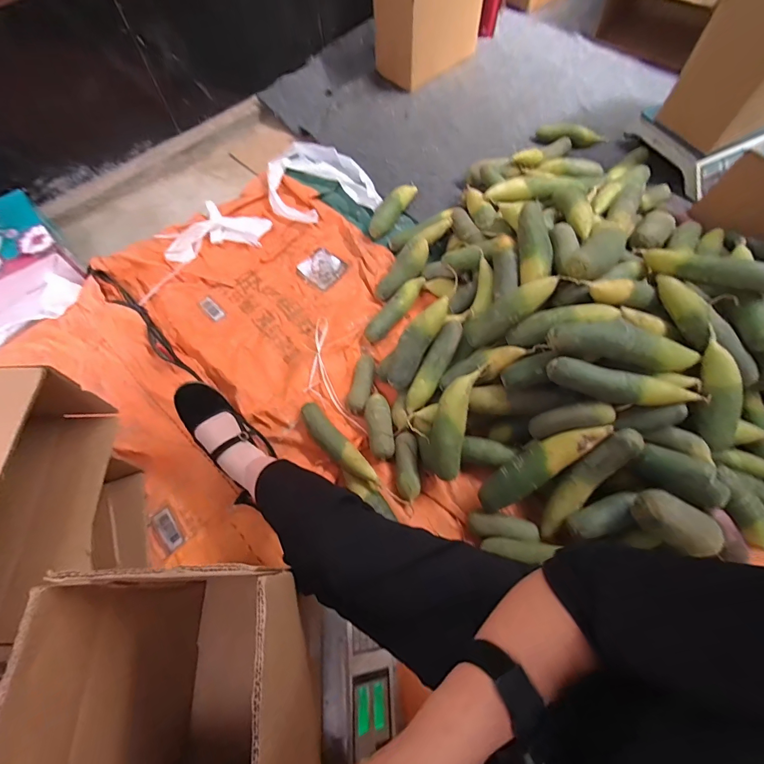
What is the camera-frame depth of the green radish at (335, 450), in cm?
82.7
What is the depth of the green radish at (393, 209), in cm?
114.2
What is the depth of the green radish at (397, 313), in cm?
98.5
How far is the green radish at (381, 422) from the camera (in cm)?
84.3
